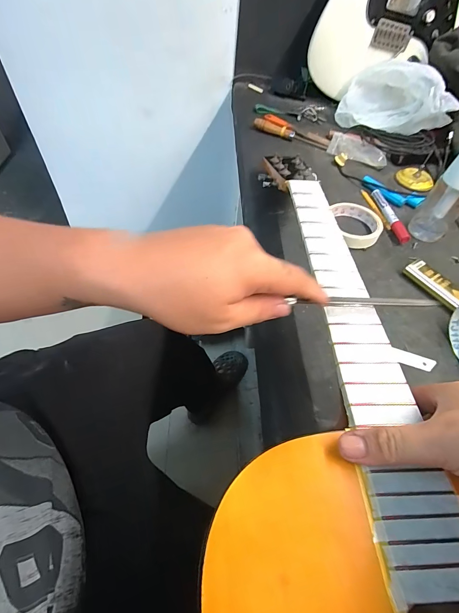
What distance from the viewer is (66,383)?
1.670ft

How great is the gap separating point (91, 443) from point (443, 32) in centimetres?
109.5

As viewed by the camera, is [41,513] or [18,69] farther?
[18,69]

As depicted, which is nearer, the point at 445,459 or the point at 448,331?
the point at 445,459

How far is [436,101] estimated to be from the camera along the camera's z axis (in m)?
0.623

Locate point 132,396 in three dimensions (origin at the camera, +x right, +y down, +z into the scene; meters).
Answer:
(-0.176, 0.165, 0.542)

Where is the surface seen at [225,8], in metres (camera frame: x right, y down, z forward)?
(-0.011, -0.692, 0.756)

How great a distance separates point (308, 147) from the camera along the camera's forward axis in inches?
26.59

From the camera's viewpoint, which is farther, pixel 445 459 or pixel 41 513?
pixel 41 513

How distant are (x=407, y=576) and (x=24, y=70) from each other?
1.964m

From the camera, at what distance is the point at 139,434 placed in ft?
1.716

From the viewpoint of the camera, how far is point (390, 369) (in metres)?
0.347

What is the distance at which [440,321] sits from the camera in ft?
1.361

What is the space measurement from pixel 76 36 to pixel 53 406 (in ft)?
4.783

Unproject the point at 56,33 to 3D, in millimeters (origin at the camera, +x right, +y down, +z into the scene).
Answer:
(-666, -1042, 1234)

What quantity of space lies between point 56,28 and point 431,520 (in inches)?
69.02

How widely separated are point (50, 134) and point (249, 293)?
1982 mm

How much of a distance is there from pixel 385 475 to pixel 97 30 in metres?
1.680

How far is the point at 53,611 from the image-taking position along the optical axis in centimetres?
26.2

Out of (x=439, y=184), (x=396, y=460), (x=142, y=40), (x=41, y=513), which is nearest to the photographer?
(x=396, y=460)

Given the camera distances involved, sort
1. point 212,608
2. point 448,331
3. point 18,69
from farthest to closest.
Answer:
point 18,69
point 448,331
point 212,608

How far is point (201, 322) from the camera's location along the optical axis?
0.719 feet

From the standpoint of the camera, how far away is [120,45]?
1.270 metres
